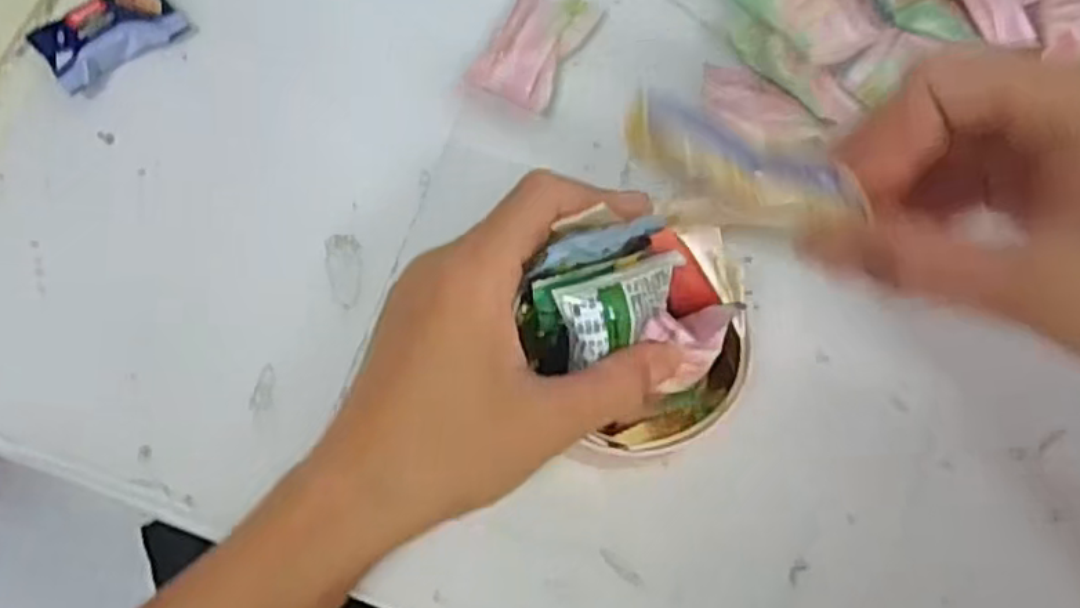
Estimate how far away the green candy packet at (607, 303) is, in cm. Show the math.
Edges: (534, 301), (682, 263)
True size ≈ 4.9 cm
Apparent size = √((682 − 534)² + (301 − 263)²) = 153 px
Focal length ≈ 860 px
Depth = focal length × true size ÷ apparent size = 860 × 4.9 ÷ 153 = 27.5 cm
